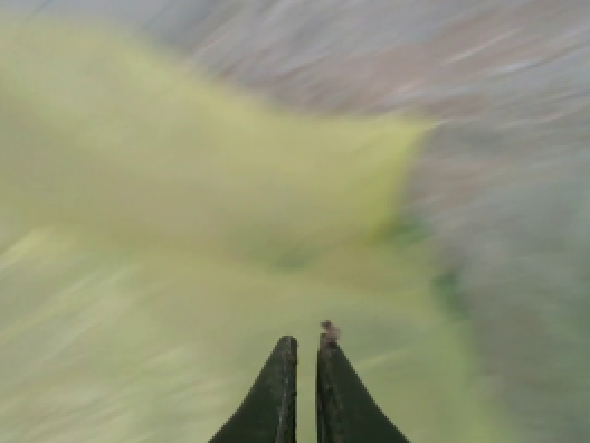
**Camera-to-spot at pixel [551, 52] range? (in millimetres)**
319

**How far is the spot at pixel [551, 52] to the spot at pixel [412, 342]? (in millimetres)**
290

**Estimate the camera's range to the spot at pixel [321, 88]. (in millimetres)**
404

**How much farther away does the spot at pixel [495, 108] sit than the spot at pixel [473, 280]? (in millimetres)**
63

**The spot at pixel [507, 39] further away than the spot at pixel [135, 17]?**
No

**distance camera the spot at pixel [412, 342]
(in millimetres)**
230

